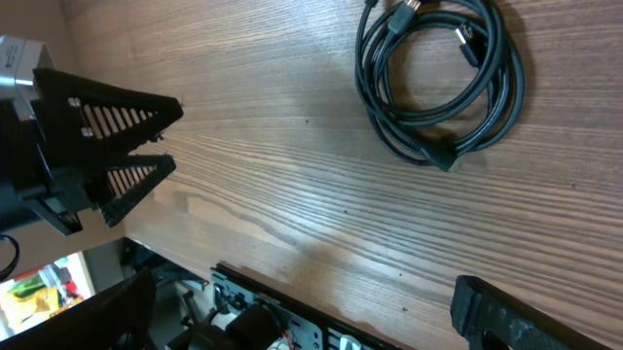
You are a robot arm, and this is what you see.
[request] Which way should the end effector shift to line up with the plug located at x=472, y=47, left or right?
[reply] right
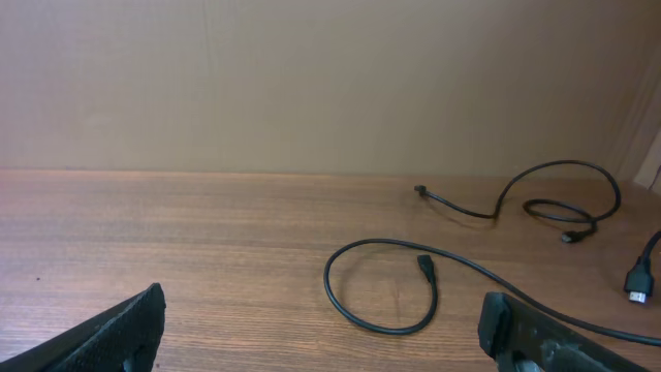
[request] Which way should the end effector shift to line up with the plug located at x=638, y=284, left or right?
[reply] right
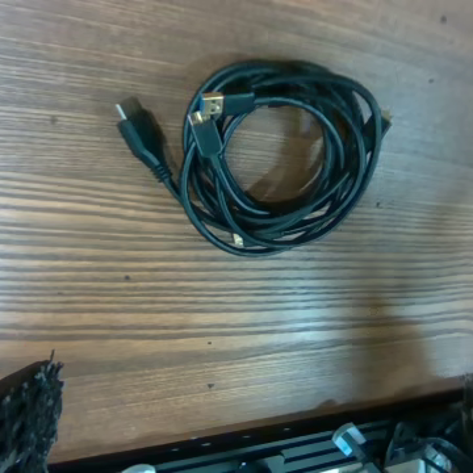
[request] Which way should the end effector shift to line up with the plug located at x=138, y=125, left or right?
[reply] left
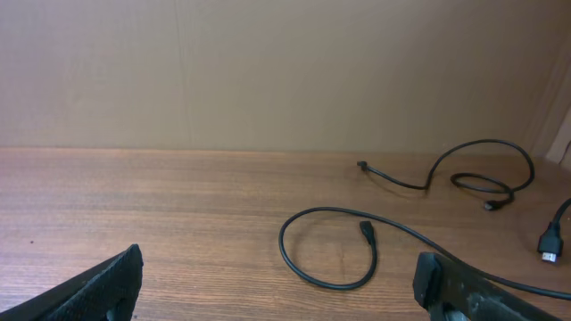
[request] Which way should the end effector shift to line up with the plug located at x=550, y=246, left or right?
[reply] right
